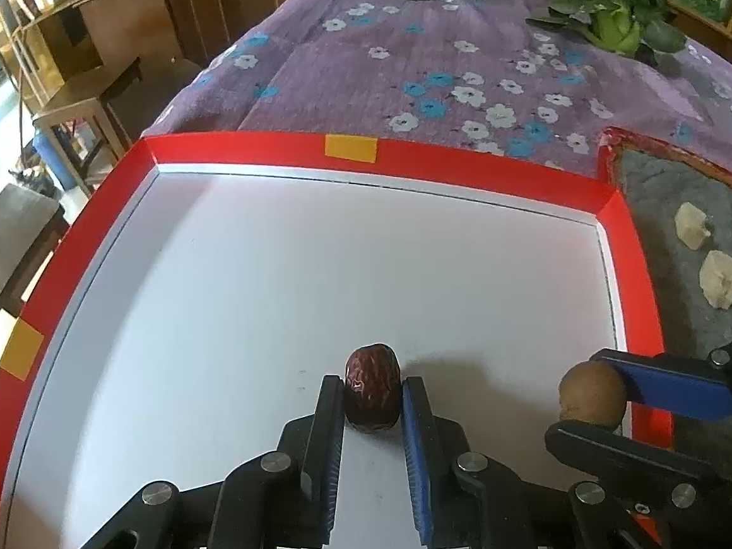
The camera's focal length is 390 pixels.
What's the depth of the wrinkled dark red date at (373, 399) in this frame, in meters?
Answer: 0.112 m.
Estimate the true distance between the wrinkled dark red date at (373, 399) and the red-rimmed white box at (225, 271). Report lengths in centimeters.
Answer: 9.2 cm.
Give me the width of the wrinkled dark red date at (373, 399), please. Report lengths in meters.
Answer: 0.016 m.
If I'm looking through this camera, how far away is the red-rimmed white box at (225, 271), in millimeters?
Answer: 163 mm.
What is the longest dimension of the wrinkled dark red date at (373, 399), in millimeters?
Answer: 27 mm.
